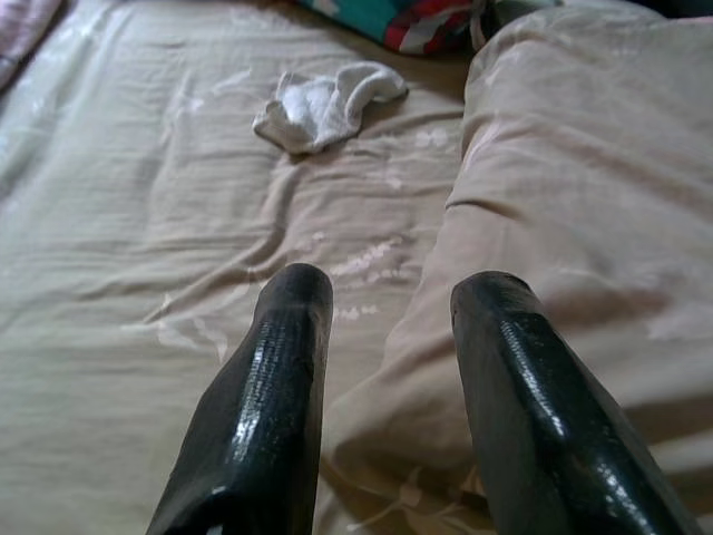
closest to cam between pixel 515,217 and pixel 676,480? Reply in plain English. Checking pixel 515,217 against pixel 676,480, the one with less depth is pixel 676,480.
Say which is nearer to the lens: pixel 230,264 or pixel 353,46. Reply in plain English. Pixel 230,264 and pixel 353,46 differ in depth, and the closer of them is pixel 230,264.
what depth is pixel 302,390 at
Round it. Reply in plain English. Along the camera's viewing axis, pixel 302,390 is 0.06 m out.
So how far is pixel 515,217 from pixel 354,501? Round it. Reply in plain English. The distance separating pixel 515,217 and pixel 354,501 is roughly 0.22 m.
Give me the depth of pixel 354,501. Round it. Reply in plain English. The distance from the camera to pixel 354,501 comes out to 0.28 m.
Pixel 302,390 is how far from pixel 353,46? Round it. Reply in plain English. The direct distance between pixel 353,46 and pixel 302,390 works out to 0.74 m.
What's the depth to pixel 594,196? Round it. Reply in plain English. In camera coordinates, pixel 594,196 has a depth of 0.34 m.
How far would I have to move to get from pixel 230,264 to pixel 676,480 in a straight line? Round it. Reply in plain English. From pixel 230,264 to pixel 676,480 it is 0.38 m.
